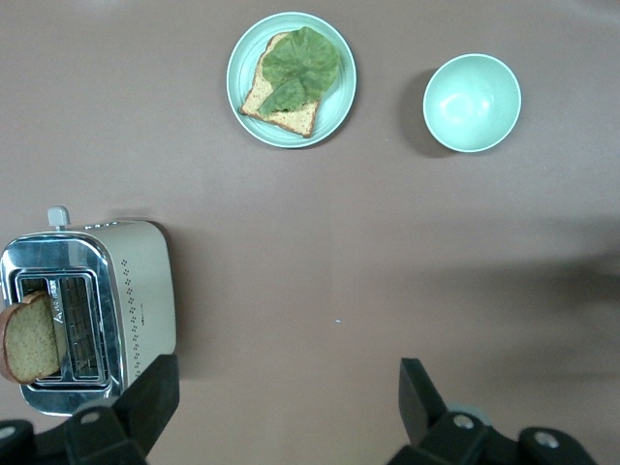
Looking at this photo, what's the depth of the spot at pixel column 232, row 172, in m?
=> 0.62 m
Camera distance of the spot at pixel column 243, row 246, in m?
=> 0.63 m
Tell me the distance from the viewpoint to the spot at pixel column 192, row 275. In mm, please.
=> 647 mm
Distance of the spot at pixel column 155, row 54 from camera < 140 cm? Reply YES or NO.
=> YES
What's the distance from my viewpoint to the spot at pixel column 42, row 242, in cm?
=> 47 cm
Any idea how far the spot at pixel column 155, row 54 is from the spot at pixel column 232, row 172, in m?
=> 0.22 m
